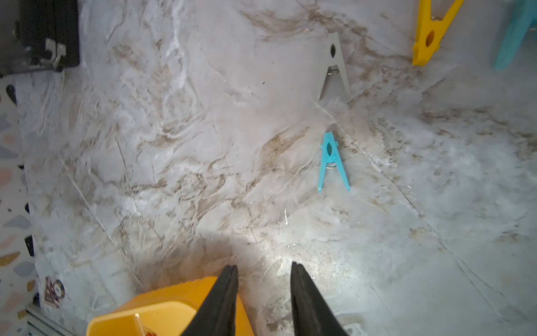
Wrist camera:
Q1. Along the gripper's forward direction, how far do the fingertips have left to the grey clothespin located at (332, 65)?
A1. 13.3 cm.

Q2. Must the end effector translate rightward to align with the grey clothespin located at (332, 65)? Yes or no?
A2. Yes.

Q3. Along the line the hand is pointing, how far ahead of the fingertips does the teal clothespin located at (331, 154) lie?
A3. 10.5 cm.

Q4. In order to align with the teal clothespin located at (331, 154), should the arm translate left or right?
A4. Right.

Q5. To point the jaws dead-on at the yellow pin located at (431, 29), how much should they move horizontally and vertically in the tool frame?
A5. Right: 12.8 cm, up: 11.2 cm.

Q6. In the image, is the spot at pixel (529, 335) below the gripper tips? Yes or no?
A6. Yes.

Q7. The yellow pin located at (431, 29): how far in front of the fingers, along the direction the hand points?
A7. 11.3 cm.

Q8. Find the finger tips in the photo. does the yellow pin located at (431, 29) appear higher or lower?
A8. Higher.

